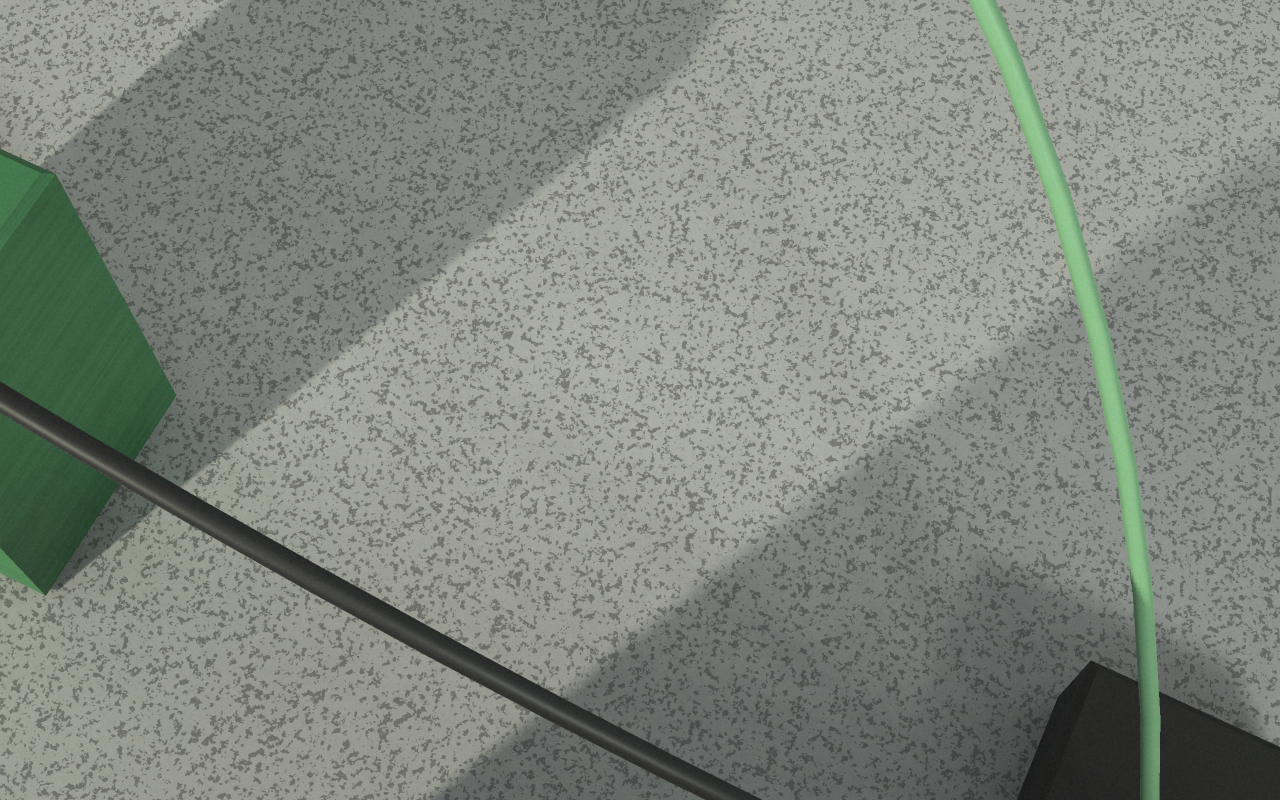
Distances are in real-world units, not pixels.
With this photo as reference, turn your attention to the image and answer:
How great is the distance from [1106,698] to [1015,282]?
14.0 centimetres

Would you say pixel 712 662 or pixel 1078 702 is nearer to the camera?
pixel 1078 702

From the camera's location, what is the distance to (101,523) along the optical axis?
49.3 cm

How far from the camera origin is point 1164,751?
43.2 cm

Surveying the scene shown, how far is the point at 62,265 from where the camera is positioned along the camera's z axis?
0.416 m

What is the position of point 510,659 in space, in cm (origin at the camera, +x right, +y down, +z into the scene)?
(-3.4, 6.9, 47.9)

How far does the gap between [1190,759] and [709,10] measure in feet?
0.888

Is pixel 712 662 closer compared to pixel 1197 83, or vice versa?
pixel 712 662

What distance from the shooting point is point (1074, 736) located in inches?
17.04

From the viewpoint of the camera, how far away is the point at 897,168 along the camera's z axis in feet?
1.779

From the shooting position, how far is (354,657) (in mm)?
479

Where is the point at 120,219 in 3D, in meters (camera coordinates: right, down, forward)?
(-0.153, -0.053, 0.531)

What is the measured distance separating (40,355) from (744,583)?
0.191 meters

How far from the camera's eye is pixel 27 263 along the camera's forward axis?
15.79 inches

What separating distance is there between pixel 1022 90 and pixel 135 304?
30.1cm

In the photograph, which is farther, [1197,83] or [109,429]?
[1197,83]

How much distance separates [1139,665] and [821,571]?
0.127m

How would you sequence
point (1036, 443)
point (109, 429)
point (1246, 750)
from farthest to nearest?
point (1036, 443), point (109, 429), point (1246, 750)

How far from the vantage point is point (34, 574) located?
470 millimetres

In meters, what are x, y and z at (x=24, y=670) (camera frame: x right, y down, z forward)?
(-0.163, 0.072, 0.476)

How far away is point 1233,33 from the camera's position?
0.564 m

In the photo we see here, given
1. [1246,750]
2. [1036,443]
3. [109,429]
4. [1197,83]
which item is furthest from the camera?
[1197,83]

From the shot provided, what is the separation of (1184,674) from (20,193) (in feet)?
1.039
